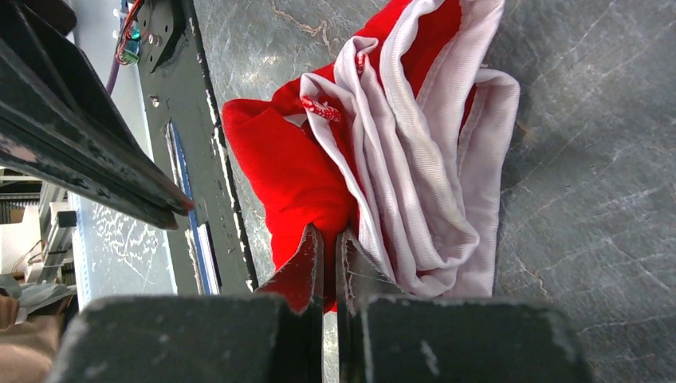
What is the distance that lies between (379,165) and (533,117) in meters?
0.05

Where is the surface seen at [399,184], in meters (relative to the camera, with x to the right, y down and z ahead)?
(0.020, -0.002, 0.106)

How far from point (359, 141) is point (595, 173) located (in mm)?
70

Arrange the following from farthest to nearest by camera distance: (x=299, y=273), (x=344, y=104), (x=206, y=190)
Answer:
(x=206, y=190) → (x=344, y=104) → (x=299, y=273)

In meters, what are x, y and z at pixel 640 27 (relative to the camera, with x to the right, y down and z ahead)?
(0.081, -0.044, 0.091)

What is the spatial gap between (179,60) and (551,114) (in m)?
0.29

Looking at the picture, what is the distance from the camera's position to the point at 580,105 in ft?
0.33

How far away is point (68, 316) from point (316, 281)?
3.429 ft

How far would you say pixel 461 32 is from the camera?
100 mm

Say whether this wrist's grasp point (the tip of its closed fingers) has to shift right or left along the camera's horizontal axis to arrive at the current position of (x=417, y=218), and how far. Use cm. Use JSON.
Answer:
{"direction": "right", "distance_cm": 2.6}

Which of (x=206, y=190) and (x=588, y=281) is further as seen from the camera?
(x=206, y=190)

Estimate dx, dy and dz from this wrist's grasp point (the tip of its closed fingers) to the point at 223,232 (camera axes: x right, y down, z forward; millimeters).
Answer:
(-80, 12, 98)

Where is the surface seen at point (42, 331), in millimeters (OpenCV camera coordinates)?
(-690, 326, 803)

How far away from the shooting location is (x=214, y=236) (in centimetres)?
25.7

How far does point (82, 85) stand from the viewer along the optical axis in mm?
119

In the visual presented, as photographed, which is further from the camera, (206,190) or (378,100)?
(206,190)

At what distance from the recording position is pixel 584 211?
3.94 inches

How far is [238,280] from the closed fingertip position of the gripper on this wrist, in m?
0.12

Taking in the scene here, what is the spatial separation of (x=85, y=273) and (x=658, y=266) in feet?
2.29

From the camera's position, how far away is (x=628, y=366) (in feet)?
0.31

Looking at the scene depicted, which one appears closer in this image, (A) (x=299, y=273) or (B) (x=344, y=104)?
(A) (x=299, y=273)

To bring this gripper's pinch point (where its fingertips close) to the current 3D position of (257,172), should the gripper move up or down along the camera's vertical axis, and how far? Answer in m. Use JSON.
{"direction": "up", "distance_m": 0.024}

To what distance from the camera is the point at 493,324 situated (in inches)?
1.27

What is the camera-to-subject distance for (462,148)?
114 mm

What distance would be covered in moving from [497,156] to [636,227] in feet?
0.13

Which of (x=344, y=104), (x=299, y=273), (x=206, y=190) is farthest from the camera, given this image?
(x=206, y=190)

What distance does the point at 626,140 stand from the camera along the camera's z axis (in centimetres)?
9.3
